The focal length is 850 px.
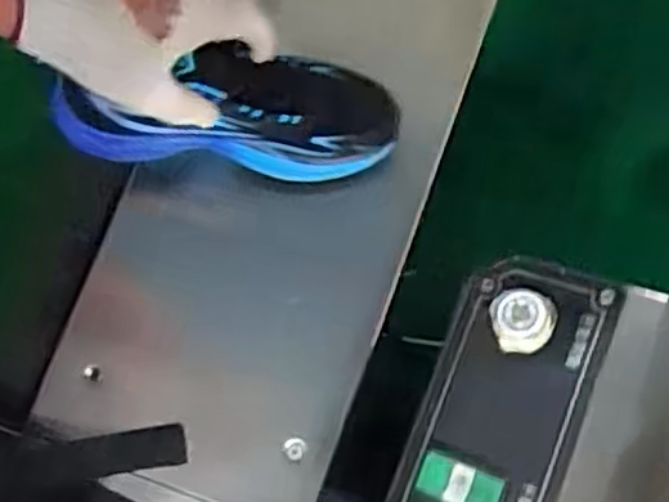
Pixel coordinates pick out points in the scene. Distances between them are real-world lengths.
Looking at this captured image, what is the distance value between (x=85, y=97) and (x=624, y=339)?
1.309 feet

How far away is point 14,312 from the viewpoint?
29.12 inches

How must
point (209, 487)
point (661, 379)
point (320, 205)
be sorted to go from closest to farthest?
point (661, 379) → point (209, 487) → point (320, 205)

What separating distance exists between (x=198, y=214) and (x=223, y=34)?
1.056ft

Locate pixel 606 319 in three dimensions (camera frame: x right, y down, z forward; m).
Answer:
(0.169, 0.043, 0.527)

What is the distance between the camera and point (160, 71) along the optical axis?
1.801 ft

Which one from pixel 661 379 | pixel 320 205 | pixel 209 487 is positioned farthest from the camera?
pixel 320 205

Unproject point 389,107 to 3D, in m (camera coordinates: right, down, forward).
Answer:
(0.044, -0.115, 0.682)

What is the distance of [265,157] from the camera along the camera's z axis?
0.665 metres

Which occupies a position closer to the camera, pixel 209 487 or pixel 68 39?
pixel 68 39

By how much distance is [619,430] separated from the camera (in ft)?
1.728

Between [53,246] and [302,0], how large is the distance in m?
0.305

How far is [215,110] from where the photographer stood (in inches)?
23.47

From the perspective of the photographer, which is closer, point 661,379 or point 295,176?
point 661,379

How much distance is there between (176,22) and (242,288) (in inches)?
14.43

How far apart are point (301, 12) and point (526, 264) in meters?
0.328

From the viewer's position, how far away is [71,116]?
624 mm

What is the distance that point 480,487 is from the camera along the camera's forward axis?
1.669 feet

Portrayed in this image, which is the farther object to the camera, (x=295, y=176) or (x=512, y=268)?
(x=295, y=176)

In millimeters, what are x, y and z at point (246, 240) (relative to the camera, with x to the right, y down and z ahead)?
(-87, -11, 842)

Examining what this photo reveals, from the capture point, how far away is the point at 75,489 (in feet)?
2.143

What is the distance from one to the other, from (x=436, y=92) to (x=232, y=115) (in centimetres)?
19.8

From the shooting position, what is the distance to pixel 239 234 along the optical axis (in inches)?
33.20
